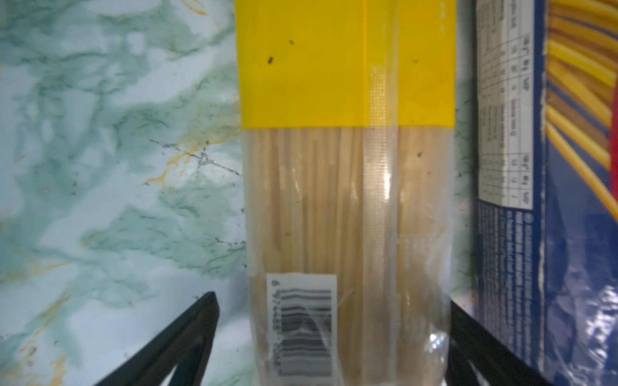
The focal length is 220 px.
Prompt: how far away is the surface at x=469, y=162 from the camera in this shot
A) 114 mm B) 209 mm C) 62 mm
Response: A

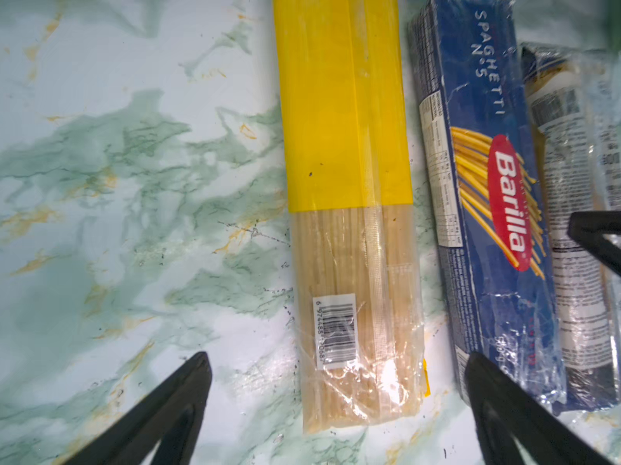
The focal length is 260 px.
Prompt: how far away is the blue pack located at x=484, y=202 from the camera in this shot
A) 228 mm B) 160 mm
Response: B

